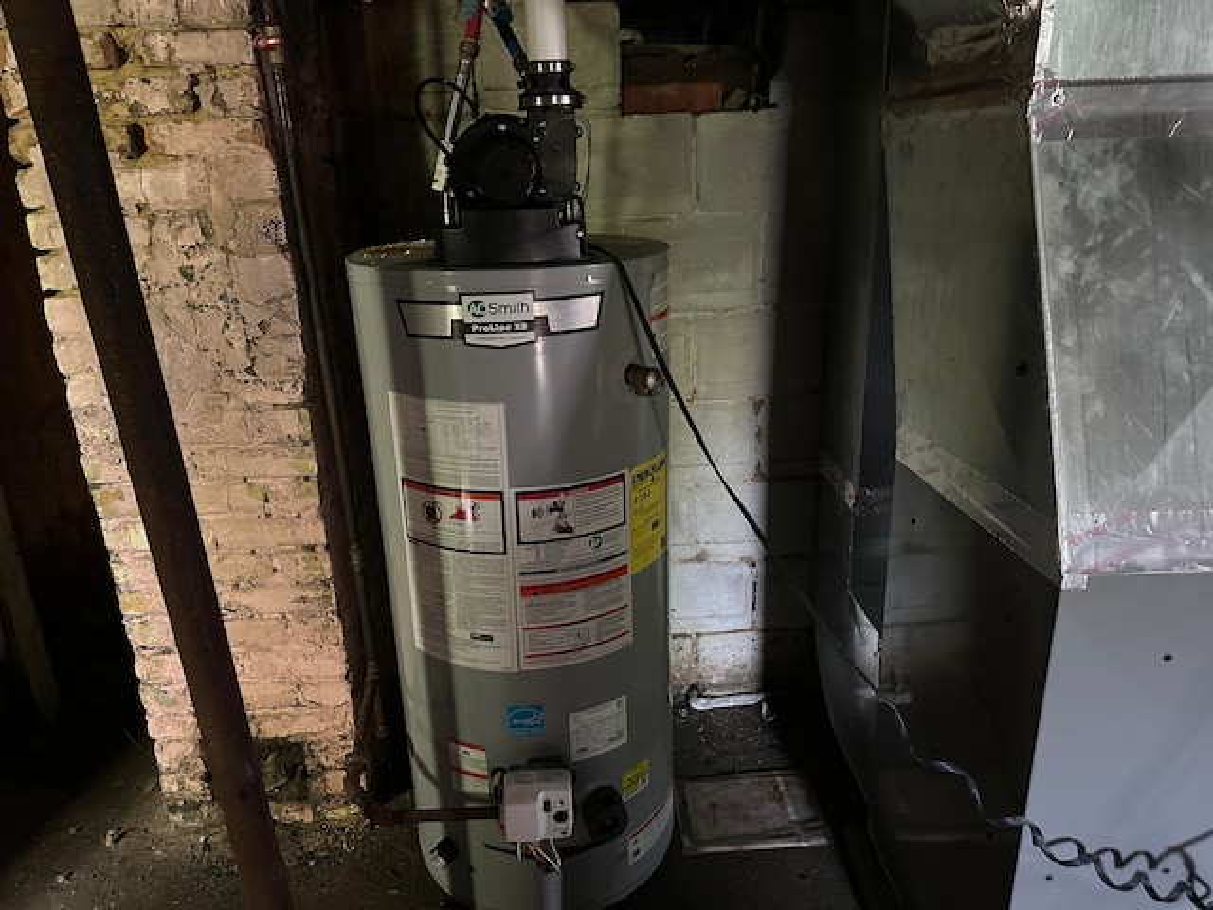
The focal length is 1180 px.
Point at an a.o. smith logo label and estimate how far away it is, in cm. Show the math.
Location: (497, 319)
Edge pixels: (463, 319), (533, 319)
Size in the image = 533 - 463 = 70 px
Real size ≈ 10.8 cm
Distance = focal length × real size / size in the image = 1180 × 10.8 / 70 = 182.1 cm
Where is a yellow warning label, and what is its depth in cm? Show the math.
Location: (647, 512)
Edge pixels: (641, 569), (651, 459)
Size in the image = √((651 - 641)² + (569 - 459)²) = 110 px
Real size ≈ 19.2 cm
Distance = focal length × real size / size in the image = 1180 × 19.2 / 110 = 206.0 cm
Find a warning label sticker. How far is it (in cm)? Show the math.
Location: (457, 531)
Edge pixels: (440, 400), (474, 668)
Size in the image = √((474 - 440)² + (668 - 400)²) = 270 px
Real size ≈ 44.5 cm
Distance = focal length × real size / size in the image = 1180 × 44.5 / 270 = 194.5 cm
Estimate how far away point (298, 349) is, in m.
2.140
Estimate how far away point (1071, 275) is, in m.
1.533
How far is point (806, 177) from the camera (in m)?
2.445
